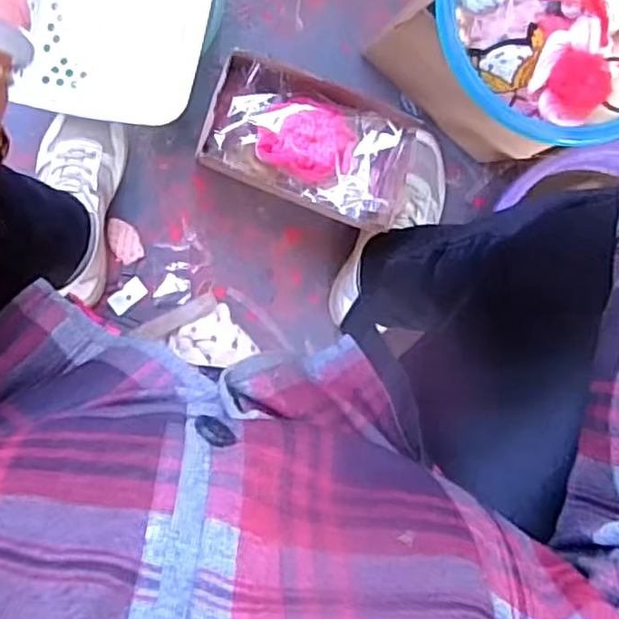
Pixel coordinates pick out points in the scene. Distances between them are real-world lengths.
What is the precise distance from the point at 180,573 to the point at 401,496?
100mm

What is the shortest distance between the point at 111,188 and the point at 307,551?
0.554 meters

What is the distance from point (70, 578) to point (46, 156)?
57.9 centimetres

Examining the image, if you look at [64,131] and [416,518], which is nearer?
[416,518]

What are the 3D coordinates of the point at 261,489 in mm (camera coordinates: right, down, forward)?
(-18, 61, 261)

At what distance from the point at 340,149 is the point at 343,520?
16.44 inches

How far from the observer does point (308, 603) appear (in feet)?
0.759

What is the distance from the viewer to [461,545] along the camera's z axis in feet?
0.876

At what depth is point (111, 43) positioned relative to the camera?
2.175 feet

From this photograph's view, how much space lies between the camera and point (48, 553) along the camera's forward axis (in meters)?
0.219

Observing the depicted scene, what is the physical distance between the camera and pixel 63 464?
25.0 cm

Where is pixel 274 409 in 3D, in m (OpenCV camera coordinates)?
(-0.020, 0.047, 0.366)

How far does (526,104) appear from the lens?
57.4 centimetres

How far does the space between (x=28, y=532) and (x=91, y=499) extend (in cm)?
2.3

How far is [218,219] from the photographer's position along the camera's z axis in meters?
0.777

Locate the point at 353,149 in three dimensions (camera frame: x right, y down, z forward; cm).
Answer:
(4.3, -15.8, 64.2)

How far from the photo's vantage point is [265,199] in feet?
2.579

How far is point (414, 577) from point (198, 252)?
575 mm

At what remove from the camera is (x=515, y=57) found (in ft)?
1.797
